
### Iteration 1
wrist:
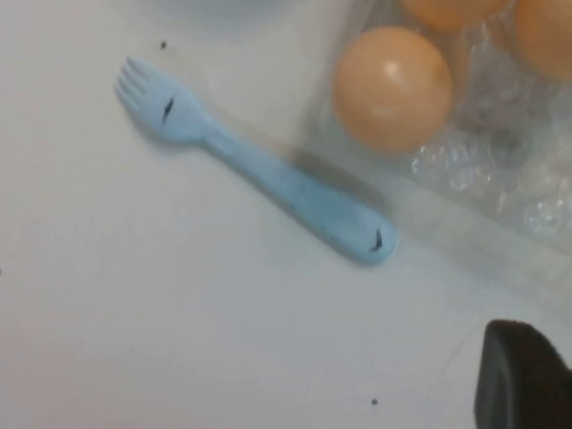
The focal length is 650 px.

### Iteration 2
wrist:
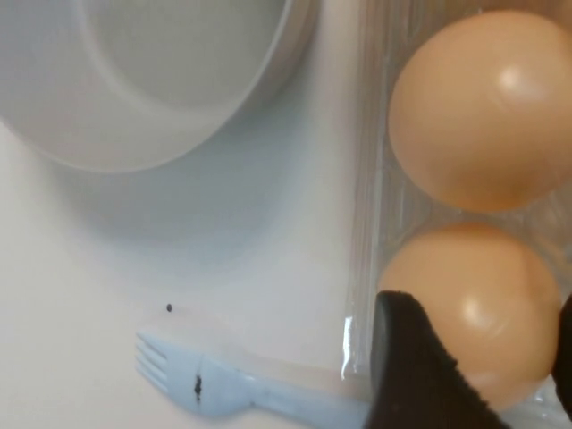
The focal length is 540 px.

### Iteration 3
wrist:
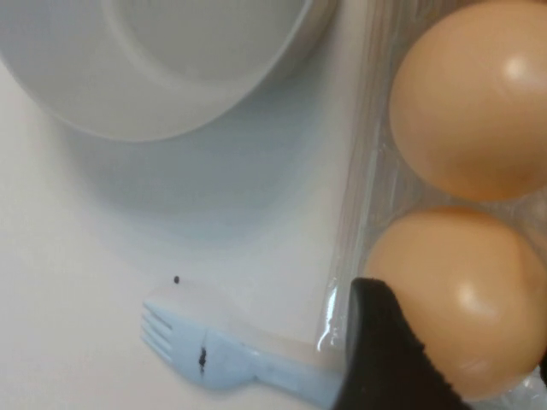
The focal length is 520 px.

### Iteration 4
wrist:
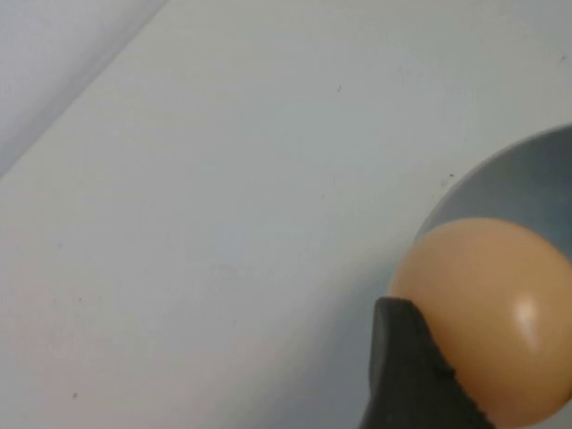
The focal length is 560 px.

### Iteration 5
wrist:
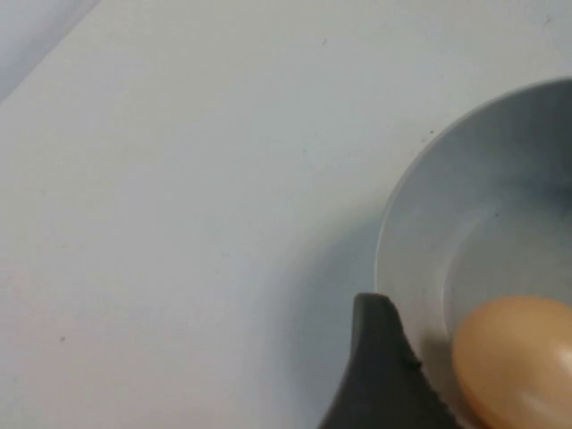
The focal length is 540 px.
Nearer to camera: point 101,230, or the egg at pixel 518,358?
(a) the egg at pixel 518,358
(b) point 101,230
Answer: a
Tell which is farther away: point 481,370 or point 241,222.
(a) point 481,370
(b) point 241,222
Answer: b
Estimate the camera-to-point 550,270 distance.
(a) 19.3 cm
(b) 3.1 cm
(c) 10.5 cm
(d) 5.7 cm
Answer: a
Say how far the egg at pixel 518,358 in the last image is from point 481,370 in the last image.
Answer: 1.1 cm
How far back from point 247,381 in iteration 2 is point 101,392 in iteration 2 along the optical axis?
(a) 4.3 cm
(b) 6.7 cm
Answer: a
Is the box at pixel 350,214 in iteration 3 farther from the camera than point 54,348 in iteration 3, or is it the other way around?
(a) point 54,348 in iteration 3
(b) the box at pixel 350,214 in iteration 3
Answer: a
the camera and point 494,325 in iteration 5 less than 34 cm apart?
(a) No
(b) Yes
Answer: b
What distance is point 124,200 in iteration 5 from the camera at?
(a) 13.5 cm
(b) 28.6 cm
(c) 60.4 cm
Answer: b
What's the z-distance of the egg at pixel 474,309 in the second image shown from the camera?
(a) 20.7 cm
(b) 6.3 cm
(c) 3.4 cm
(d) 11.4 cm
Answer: d
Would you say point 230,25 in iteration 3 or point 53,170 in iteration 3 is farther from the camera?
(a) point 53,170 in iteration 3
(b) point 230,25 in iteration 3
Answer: a
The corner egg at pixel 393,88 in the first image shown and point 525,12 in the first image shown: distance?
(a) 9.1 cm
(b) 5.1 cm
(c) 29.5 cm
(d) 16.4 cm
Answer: b
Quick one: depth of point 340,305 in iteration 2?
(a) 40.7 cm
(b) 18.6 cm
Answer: b
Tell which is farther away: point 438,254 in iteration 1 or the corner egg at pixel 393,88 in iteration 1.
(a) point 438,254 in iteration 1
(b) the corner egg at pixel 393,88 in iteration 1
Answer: a
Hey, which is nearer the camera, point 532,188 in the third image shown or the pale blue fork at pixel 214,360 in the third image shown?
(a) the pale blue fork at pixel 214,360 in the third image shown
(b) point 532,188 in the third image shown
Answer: b
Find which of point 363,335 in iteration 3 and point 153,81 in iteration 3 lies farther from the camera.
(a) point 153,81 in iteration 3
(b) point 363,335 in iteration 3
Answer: a
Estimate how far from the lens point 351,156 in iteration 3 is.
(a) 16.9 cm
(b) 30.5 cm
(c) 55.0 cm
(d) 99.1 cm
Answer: a
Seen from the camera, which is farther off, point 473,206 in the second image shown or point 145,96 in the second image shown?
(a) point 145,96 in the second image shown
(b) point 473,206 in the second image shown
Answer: a
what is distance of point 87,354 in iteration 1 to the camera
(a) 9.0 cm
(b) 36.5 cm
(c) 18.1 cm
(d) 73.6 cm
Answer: b
